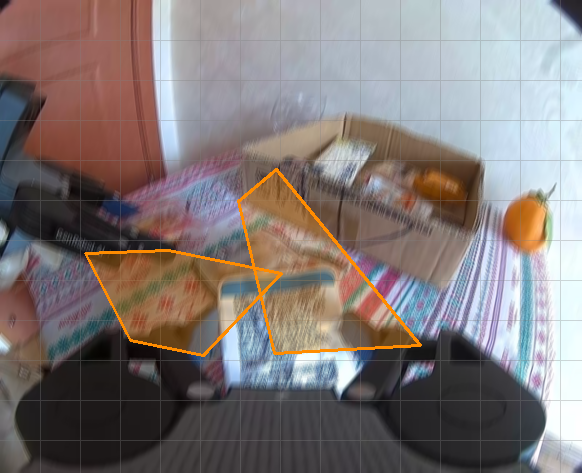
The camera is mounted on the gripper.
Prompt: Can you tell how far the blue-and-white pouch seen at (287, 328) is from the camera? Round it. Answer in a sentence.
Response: Measured from the camera, the blue-and-white pouch seen at (287, 328) is 14 centimeters away.

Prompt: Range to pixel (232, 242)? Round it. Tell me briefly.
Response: The scene depth at pixel (232, 242) is 25 centimeters.

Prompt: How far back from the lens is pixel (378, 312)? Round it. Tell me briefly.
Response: The scene depth at pixel (378, 312) is 21 centimeters.

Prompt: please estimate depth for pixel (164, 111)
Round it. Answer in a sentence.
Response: The distance between the camera and pixel (164, 111) comes out to 82 centimeters.

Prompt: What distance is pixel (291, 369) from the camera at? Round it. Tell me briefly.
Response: Measured from the camera, pixel (291, 369) is 13 centimeters away.

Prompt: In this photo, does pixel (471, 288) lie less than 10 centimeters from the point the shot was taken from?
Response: nope

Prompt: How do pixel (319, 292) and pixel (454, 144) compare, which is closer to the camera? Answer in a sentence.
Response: Between pixel (319, 292) and pixel (454, 144), the lens is nearest to pixel (319, 292).

